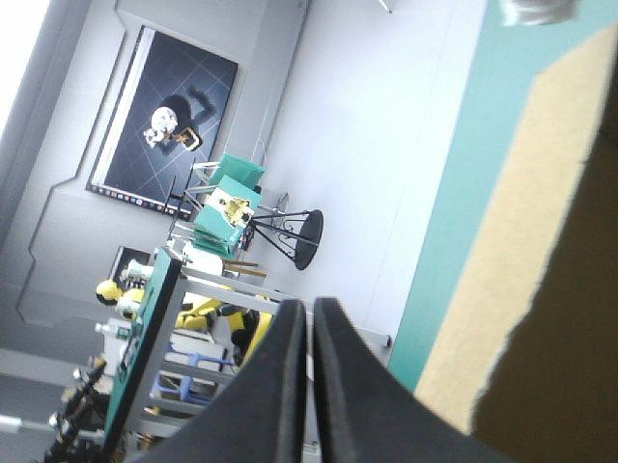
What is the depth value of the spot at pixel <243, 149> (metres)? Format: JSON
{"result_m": 6.03}
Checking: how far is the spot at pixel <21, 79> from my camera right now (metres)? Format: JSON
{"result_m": 4.95}
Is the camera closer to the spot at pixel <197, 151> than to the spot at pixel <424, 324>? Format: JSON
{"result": false}
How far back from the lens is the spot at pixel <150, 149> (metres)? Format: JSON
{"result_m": 5.74}
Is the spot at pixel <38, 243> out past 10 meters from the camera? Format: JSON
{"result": false}
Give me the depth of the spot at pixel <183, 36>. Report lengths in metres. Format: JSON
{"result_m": 5.67}
